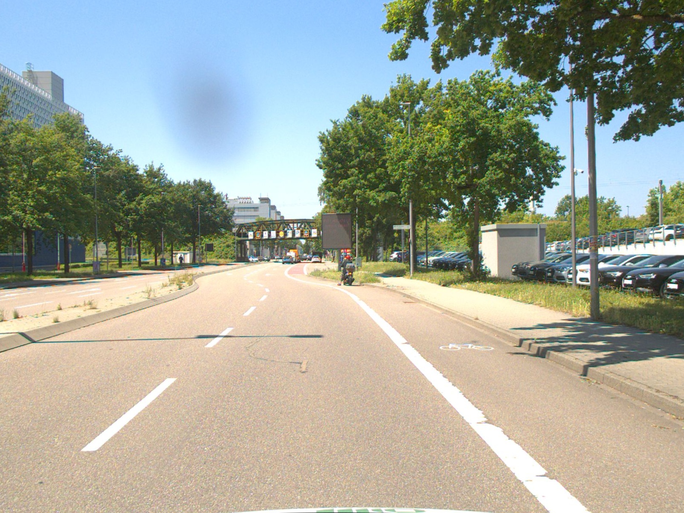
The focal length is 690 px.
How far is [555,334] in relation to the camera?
1210cm

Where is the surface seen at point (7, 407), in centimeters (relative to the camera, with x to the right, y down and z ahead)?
(-338, 145, 693)

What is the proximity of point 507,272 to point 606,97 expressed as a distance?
23090 millimetres

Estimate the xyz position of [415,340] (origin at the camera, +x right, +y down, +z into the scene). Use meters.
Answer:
(1.34, 1.46, 12.62)

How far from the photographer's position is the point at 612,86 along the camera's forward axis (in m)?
13.0

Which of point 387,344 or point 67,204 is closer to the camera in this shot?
point 387,344

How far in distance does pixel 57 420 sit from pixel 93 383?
170 centimetres

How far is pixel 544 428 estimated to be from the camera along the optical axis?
6.25 meters

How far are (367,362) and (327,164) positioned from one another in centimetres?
3941

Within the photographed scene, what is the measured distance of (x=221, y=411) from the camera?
6.98 m

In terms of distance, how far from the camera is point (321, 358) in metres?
10.4

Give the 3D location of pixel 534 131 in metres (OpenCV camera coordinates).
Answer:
(8.46, -5.26, 30.41)

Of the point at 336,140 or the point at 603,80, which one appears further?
the point at 336,140

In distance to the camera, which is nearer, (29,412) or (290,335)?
(29,412)

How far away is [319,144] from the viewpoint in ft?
165

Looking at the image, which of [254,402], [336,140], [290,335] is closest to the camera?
[254,402]

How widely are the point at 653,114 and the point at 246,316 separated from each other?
10701 millimetres

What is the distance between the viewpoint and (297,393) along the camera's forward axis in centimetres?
772

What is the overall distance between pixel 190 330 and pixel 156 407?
7311mm

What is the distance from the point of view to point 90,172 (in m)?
72.8

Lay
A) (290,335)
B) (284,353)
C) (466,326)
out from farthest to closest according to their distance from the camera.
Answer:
(466,326)
(290,335)
(284,353)

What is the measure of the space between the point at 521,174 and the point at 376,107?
25.5m

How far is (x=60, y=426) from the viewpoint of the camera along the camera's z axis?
6239 mm
